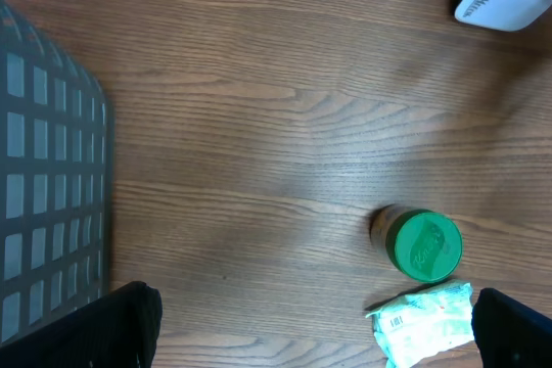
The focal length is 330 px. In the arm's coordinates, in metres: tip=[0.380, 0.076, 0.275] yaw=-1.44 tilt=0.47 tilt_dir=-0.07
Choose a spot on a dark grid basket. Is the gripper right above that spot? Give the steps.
Dark grid basket: pixel (48, 105)
Spot straight below the gripper: (289, 215)
Offset right in the image ≈ -0.170 m
Offset up in the image ≈ 0.088 m
Image right, in the arm's axes = (cos(yaw), sin(yaw)) = (cos(-1.44), sin(-1.44)) = (0.130, -0.991)
Image up, in the arm's axes = (-sin(yaw), cos(yaw)) = (0.991, 0.130)
Move = offset right × image right + offset up × image up = -0.170 × (0.130, -0.991) + 0.088 × (0.991, 0.130) = (0.065, 0.180) m
Goal = tip + move = (0.380, 0.076) + (0.065, 0.180) = (0.445, 0.256) m
Distance to move = √(0.065² + 0.180²) = 0.191 m
Lined up (within 0.02 m)? 0.191 ≥ 0.02, so no
